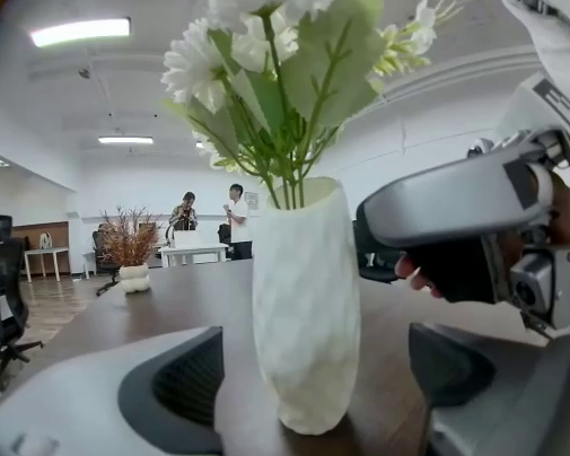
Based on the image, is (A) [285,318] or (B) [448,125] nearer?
(A) [285,318]

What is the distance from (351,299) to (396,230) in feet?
0.169

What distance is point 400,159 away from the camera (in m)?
2.034

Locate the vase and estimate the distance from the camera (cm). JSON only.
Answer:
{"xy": [305, 292], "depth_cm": 8.0}

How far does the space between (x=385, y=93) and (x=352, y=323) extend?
9.359 feet

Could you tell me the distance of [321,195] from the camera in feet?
0.342

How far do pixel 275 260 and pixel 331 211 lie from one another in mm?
37

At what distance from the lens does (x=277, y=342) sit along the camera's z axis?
0.085m

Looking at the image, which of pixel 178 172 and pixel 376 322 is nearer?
pixel 376 322

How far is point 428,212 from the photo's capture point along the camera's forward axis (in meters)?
0.087

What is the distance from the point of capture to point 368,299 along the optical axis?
0.347 m

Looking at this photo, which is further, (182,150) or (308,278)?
(182,150)

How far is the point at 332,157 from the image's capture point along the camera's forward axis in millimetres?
3241

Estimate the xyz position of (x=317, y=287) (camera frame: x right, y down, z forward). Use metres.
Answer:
(0.016, 0.029, 0.079)

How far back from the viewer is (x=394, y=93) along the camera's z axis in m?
1.670

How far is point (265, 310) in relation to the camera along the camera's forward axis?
0.291ft

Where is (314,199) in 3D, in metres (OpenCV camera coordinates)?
(0.018, -0.018, 0.105)

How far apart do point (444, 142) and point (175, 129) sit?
4.977 metres
